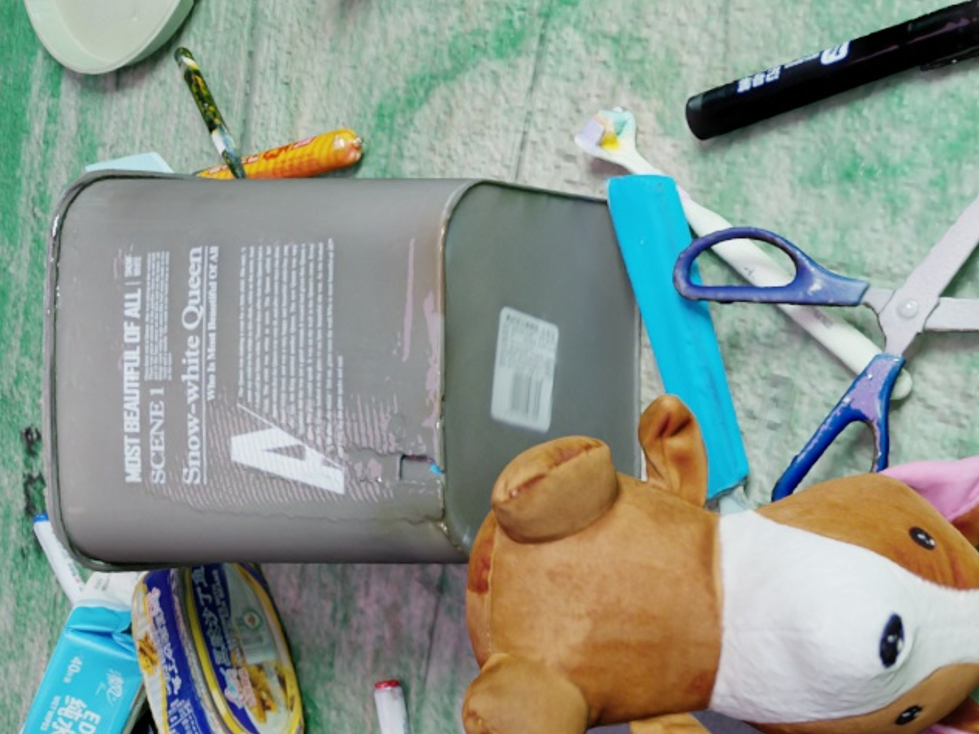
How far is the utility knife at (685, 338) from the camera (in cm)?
60.3
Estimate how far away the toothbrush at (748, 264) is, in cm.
59.7
